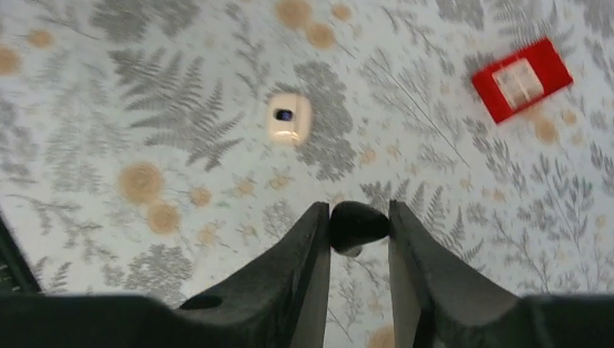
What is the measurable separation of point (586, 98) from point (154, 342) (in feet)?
2.056

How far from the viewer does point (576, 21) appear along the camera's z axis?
1.846 ft

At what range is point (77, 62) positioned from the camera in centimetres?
49.4

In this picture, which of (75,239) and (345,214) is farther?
(75,239)

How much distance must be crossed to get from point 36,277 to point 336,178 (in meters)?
0.287

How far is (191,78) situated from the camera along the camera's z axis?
1.647ft

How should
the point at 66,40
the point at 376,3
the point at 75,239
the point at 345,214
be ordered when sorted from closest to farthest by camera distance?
the point at 345,214 < the point at 75,239 < the point at 66,40 < the point at 376,3

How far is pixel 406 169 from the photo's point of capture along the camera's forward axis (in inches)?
20.00

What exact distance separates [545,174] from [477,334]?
54.6 cm

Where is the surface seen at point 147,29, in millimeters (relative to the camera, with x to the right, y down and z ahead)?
(-162, -149, 506)

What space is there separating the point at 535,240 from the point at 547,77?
191 mm

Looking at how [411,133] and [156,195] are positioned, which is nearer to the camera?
[156,195]

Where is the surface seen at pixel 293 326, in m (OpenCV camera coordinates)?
(-0.002, 0.023, 0.074)

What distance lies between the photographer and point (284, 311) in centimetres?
7.4

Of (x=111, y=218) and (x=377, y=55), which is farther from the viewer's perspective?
(x=377, y=55)

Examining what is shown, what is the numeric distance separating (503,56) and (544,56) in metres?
0.046

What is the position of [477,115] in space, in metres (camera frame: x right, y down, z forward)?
(0.194, -0.067, 0.527)

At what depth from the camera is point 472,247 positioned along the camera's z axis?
50.0 centimetres

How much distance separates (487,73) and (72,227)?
17.41 inches

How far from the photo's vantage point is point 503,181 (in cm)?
51.6

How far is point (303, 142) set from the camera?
487 mm

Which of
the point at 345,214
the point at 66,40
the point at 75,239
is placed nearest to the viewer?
the point at 345,214

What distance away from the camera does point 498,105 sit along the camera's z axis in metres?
0.508
